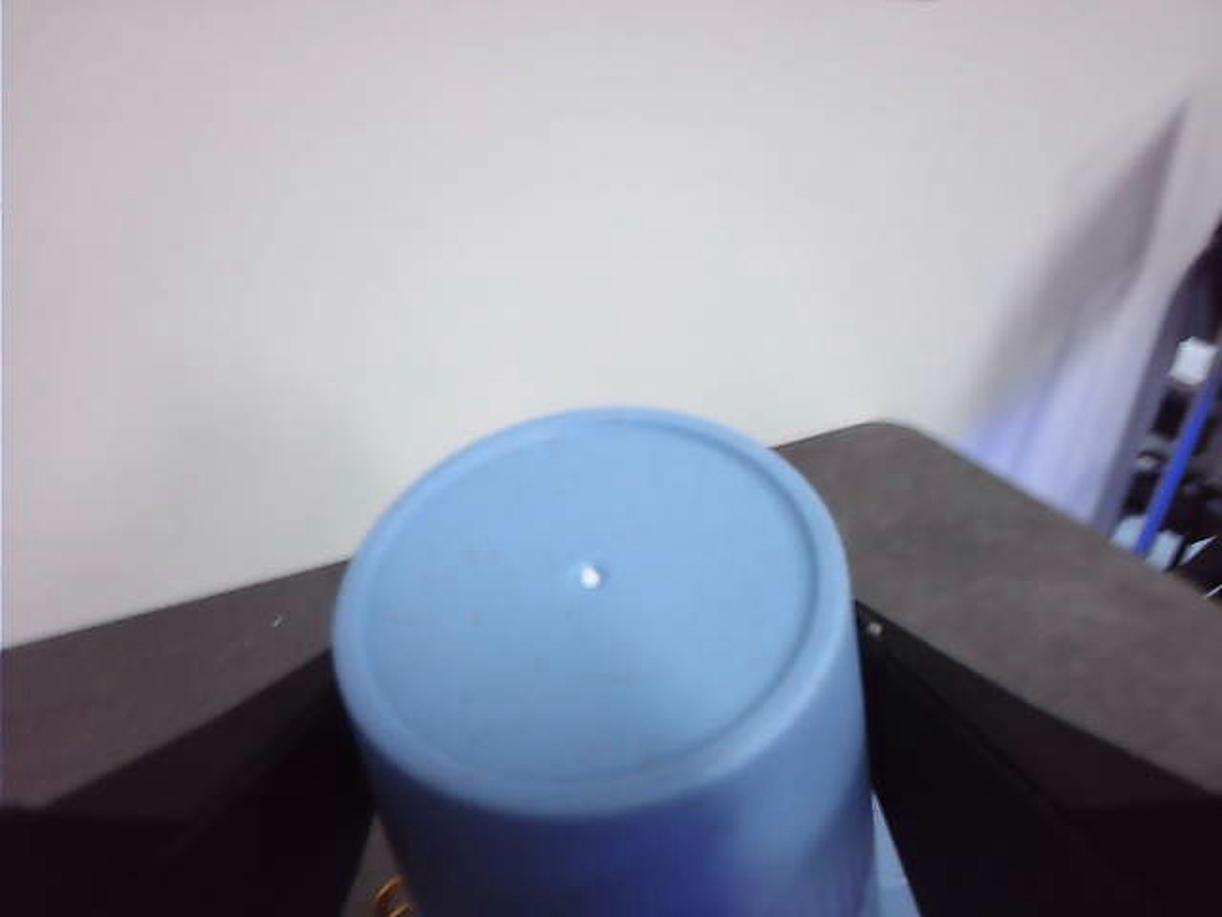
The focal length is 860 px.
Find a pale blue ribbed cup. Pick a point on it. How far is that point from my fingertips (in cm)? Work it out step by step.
Where the fingertips would meet: pixel (624, 634), depth ≈ 13.3 cm
Pale blue ribbed cup: pixel (596, 650), depth ≈ 8.7 cm
Ahead = object depth - fingertip depth = 8.7 - 13.3 = -4.6 cm
Right of the fingertips ≈ -0.3 cm
Down from the fingertips ≈ -0.8 cm
Distance = √(ahead² + right² + down²) = √((-4.6)² + (-0.3)² + (-0.8)²) = 4.7 cm
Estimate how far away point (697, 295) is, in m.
0.844
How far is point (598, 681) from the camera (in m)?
0.085
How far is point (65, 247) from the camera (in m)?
0.555
